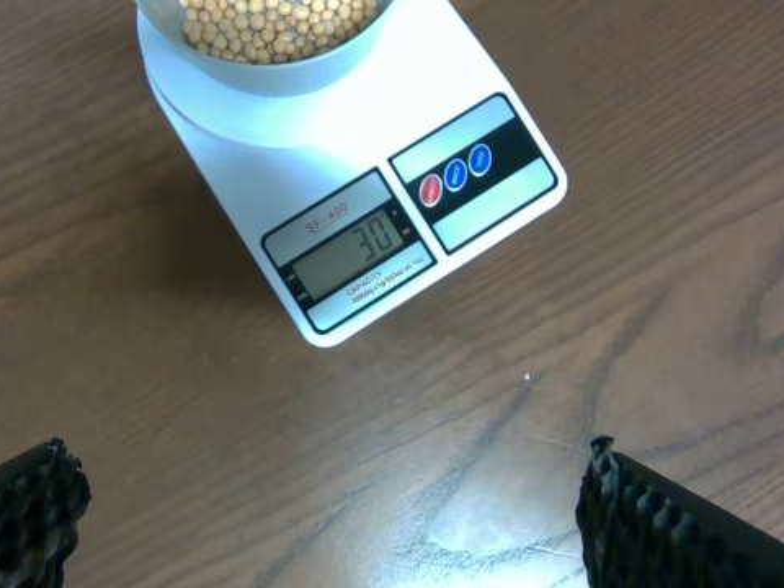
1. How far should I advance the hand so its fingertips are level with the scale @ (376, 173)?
About 185 mm
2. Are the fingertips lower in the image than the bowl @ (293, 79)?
Yes
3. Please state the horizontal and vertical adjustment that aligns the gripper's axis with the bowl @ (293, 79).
Left 17 mm; up 56 mm
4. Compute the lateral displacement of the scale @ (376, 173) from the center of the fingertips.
Right 20 mm
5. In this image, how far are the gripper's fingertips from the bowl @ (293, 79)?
About 172 mm
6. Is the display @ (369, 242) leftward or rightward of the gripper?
Right
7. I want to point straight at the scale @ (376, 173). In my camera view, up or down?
Up
